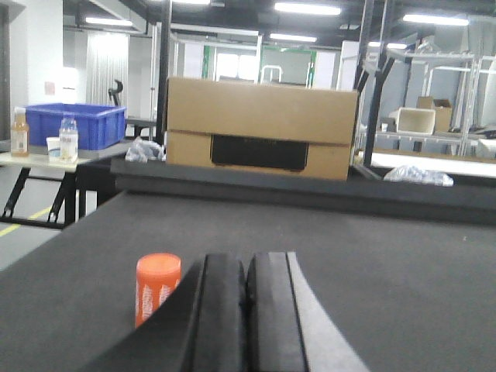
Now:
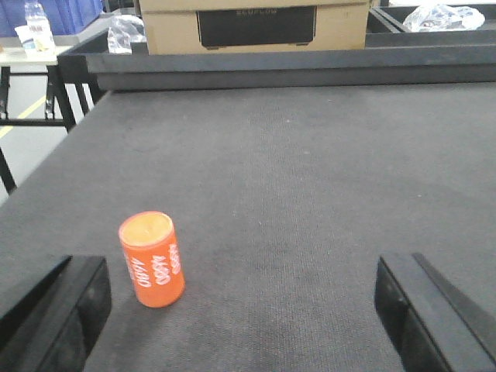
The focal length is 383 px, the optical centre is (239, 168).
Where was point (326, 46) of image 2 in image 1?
[315, 175]
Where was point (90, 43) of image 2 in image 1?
[108, 158]
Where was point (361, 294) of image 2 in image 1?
hidden
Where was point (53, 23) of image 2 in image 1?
[81, 139]
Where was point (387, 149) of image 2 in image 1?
[363, 257]
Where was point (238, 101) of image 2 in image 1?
[236, 209]
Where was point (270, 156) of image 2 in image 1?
[261, 251]
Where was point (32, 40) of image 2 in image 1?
[59, 149]
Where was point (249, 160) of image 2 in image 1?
[242, 251]
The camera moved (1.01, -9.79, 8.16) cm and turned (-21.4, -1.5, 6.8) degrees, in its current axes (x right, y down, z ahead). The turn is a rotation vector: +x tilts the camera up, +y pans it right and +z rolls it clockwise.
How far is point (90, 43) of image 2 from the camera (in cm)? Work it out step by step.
Match in image 1: (108, 158)
Lens distortion: small
Without the rotation = (108, 158) rotated by (21.4, 1.5, -6.8) degrees = (100, 24)
Parallax in y = 24 - 43 = -19 px
Pixels from centre = 24 - 168 = -144 px
Depth = (focal length * move down - pixels from centre * move ahead) / parallax = (383 * (-9.79) - (-144) * 8.16) / (-19) = (-3749.57 - (-1175.04)) / (-19) = -2574.53 / (-19) = 135.5 cm
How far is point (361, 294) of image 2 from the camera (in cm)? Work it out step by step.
Match in image 1: hidden, so can't triangulate
Depth ~ 36.9 cm
